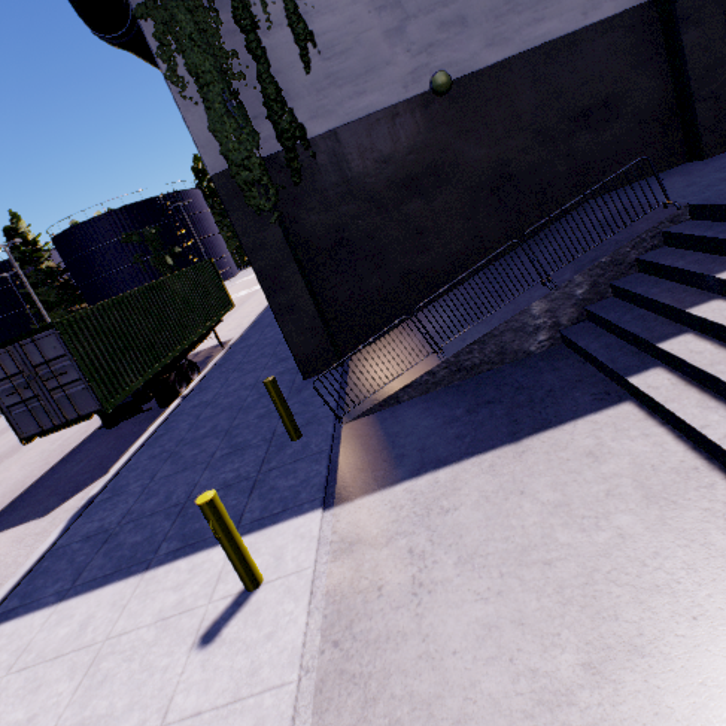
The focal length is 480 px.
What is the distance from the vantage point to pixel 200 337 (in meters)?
19.2

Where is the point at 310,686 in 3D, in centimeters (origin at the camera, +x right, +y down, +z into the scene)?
(-41, 261, 419)

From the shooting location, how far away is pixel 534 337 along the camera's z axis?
25.8ft

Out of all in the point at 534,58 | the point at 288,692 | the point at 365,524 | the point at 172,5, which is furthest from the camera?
the point at 534,58

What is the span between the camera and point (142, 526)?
7.90 m

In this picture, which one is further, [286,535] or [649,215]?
[649,215]

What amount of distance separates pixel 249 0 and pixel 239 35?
67 cm

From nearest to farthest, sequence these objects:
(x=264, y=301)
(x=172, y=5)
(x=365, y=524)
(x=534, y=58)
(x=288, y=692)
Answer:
(x=288, y=692), (x=365, y=524), (x=172, y=5), (x=534, y=58), (x=264, y=301)

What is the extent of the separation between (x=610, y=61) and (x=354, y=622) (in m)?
11.3

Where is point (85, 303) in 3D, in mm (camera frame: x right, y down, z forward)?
(-35148, -7915, 62288)

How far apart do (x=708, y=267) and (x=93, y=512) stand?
10709 mm

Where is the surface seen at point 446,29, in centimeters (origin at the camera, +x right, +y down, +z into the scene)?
(174, -696, 922)

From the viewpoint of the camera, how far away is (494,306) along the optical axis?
8608 mm

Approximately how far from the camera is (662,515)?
13.7 feet

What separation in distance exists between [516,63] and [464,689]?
35.3 ft

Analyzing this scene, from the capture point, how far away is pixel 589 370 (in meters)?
6.78

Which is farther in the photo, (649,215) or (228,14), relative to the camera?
(228,14)

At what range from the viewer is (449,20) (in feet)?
30.1

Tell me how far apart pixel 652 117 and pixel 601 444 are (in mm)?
8575

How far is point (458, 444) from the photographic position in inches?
254

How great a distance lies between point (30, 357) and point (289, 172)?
23.8 feet

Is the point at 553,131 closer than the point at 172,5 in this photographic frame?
No

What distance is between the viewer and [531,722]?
10.7 ft
